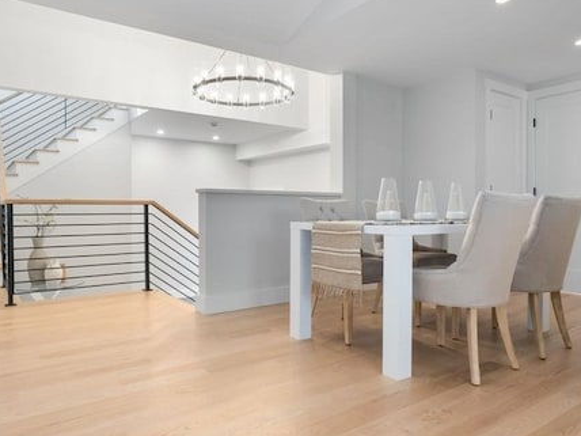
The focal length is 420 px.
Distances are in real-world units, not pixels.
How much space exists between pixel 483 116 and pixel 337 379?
321 cm

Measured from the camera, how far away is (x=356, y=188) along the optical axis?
13.8 feet

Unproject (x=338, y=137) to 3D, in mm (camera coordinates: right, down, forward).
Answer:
(471, -793, 4158)

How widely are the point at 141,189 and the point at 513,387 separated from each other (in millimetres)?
6440

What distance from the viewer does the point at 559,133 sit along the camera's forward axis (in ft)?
14.3

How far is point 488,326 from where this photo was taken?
3007 mm

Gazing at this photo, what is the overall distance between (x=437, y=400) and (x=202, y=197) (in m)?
2.21

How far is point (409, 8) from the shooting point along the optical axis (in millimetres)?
2850

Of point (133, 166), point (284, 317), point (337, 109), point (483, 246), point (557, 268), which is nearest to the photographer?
point (483, 246)

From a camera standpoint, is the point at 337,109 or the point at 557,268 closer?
the point at 557,268

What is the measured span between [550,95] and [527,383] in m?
3.54

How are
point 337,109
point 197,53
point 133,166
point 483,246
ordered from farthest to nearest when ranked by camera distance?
point 133,166 → point 197,53 → point 337,109 → point 483,246

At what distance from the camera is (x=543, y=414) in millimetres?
1671

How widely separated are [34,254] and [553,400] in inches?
226

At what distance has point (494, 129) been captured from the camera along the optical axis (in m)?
4.23

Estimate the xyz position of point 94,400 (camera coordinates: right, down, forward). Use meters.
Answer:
(-0.82, 0.76, 1.74)

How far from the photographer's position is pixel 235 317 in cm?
319

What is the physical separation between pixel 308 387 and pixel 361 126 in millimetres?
3011

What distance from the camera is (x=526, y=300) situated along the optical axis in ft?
12.5

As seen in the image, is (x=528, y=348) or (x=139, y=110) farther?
(x=139, y=110)

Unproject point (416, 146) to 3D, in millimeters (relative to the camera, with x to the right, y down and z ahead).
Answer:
(1344, -775, 4548)

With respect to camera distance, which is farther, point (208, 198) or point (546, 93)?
point (546, 93)

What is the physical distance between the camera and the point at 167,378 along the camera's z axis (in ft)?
6.51
